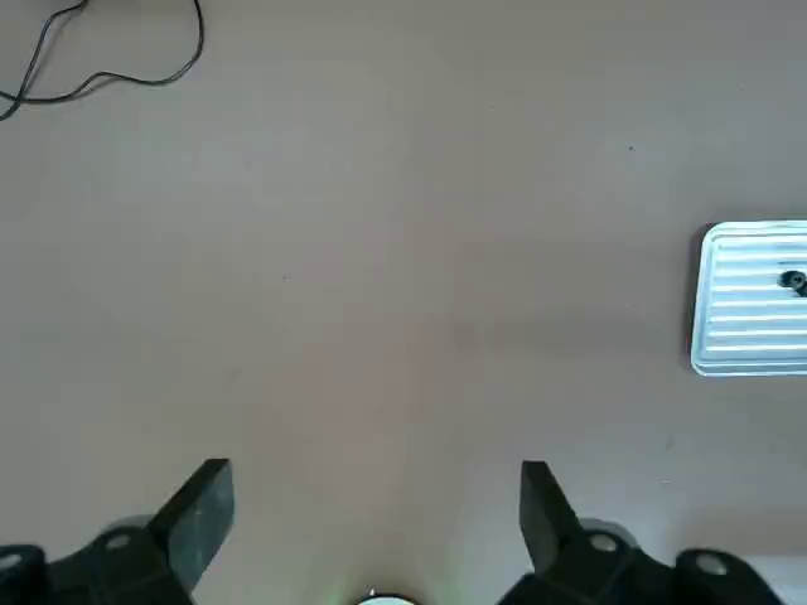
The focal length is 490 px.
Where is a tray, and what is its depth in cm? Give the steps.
Pixel: (755, 316)
Edges: (747, 222), (747, 376)
Span in the image = 376 - 222 = 154 px
Real span ≈ 20.0 cm
Depth = focal length * real span / span in the image = 490 * 20.0 / 154 = 63.6 cm
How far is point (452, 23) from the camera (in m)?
0.559
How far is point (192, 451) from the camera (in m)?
0.679
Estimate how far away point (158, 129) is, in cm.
58.8
